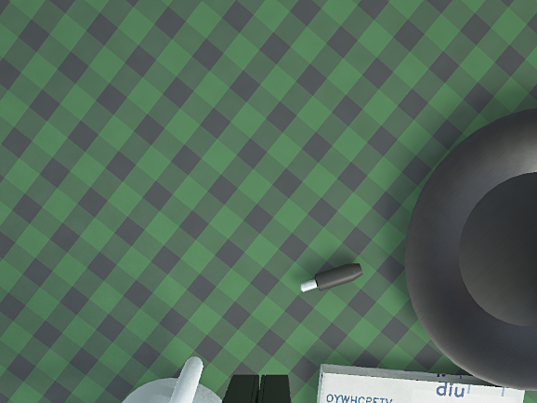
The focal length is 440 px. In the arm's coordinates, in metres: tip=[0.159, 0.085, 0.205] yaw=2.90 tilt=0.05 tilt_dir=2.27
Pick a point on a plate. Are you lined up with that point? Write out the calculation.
Plate: pixel (500, 251)
Going straight down, the gripper lands at: (264, 296)
Error right in the picture ≈ 0.150 m
Error up in the picture ≈ 0.028 m
Picture right, in the arm's axes = (cos(yaw), sin(yaw)) = (cos(2.90), sin(2.90)) = (-0.971, 0.239)
Picture up, in the arm's axes = (-sin(yaw), cos(yaw)) = (-0.239, -0.971)
Move = error right × picture right + error up × picture up = 0.150 × (-0.971, 0.239) + 0.028 × (-0.239, -0.971) = (-0.152, 0.009) m
Target = tip + move = (0.159, 0.085) + (-0.152, 0.009) = (0.007, 0.094) m
Length of the move = √((-0.152)² + 0.009²) = 0.152 m
Lined up (within 0.02 m)? 0.152 ≥ 0.02, so no
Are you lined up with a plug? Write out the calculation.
Plug: pixel (333, 277)
Going straight down, the gripper lands at: (264, 296)
Error right in the picture ≈ 0.044 m
Error up in the picture ≈ 0.015 m
Picture right, in the arm's axes = (cos(yaw), sin(yaw)) = (cos(2.90), sin(2.90)) = (-0.971, 0.239)
Picture up, in the arm's axes = (-sin(yaw), cos(yaw)) = (-0.239, -0.971)
Move = error right × picture right + error up × picture up = 0.044 × (-0.971, 0.239) + 0.015 × (-0.239, -0.971) = (-0.046, -0.004) m
Target = tip + move = (0.159, 0.085) + (-0.046, -0.004) = (0.113, 0.081) m
Length of the move = √((-0.046)² + (-0.004)²) = 0.046 m
Lined up (within 0.02 m)? 0.046 ≥ 0.02, so no
